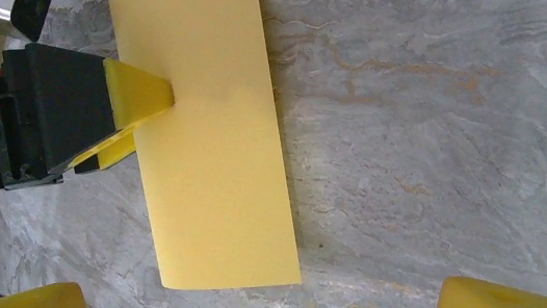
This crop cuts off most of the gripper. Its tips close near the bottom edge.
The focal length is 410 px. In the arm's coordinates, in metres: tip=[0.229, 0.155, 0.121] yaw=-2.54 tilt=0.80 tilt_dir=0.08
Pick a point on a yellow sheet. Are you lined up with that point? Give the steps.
Yellow sheet: at (184, 0)
Going straight down, the gripper lands at: (428, 211)
Error right in the picture ≈ -0.131 m
Error up in the picture ≈ 0.109 m
Picture right, in the arm's axes = (cos(yaw), sin(yaw)) = (cos(-2.54), sin(-2.54)) = (-0.824, -0.566)
Picture up, in the arm's axes = (-sin(yaw), cos(yaw)) = (0.566, -0.824)
Move = error right · picture right + error up · picture up = -0.131 · (-0.824, -0.566) + 0.109 · (0.566, -0.824) = (0.170, -0.016) m
New position = tip + move = (0.229, 0.155) + (0.170, -0.016) = (0.399, 0.139) m
Length of the move = √(0.170² + (-0.016)²) = 0.171 m
Lined up (within 0.02 m)? 0.171 ≥ 0.02, so no
